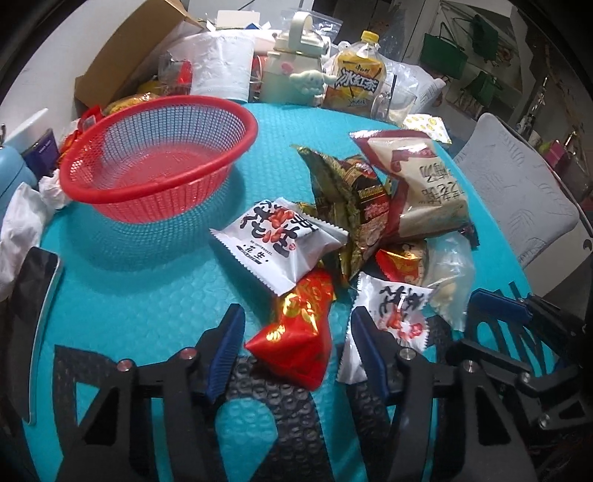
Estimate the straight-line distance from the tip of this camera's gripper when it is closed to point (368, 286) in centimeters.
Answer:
5.8

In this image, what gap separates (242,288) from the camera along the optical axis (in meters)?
0.143

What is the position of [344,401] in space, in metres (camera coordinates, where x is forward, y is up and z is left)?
(0.112, -0.089, -0.029)

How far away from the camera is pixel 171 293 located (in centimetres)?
12.9

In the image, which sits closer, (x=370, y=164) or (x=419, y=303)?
(x=419, y=303)

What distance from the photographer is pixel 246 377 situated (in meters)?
0.111

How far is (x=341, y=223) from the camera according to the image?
5.66 inches

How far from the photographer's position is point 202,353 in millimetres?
76

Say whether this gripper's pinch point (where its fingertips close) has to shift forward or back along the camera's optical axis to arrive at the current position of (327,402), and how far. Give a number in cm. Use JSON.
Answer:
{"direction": "back", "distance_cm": 2.0}

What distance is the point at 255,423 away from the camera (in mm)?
96

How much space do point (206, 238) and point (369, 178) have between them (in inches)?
4.82

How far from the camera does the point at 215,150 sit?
0.211 m

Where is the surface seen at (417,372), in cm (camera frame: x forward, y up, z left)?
(6.1, -4.1, -4.1)

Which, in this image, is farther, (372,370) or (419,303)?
(419,303)

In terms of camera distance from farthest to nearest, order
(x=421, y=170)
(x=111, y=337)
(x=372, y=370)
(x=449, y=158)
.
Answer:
(x=449, y=158) → (x=421, y=170) → (x=111, y=337) → (x=372, y=370)

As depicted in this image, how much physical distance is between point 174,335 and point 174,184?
0.087m

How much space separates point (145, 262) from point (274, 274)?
0.314ft

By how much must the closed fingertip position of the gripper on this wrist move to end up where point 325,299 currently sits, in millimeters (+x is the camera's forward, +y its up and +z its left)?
(2, 6, -18)

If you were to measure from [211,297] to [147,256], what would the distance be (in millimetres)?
59

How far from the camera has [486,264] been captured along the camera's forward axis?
0.728 feet

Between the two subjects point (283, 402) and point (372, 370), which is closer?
point (372, 370)

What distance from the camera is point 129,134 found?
0.179 meters

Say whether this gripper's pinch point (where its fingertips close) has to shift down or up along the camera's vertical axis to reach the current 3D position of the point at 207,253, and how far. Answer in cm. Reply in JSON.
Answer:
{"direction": "up", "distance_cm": 3.3}

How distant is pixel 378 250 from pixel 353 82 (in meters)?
0.336

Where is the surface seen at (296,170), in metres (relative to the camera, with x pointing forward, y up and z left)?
(0.230, 0.085, -0.001)

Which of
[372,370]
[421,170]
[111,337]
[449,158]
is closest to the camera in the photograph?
[372,370]

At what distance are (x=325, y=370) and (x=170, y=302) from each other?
0.336ft
